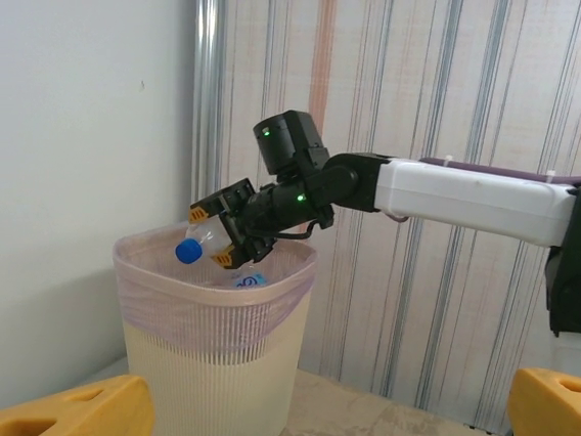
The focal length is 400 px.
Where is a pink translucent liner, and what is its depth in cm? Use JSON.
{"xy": [210, 297], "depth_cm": 44.3}
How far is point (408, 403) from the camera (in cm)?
82.5
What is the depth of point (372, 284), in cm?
80.1
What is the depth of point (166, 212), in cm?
90.5
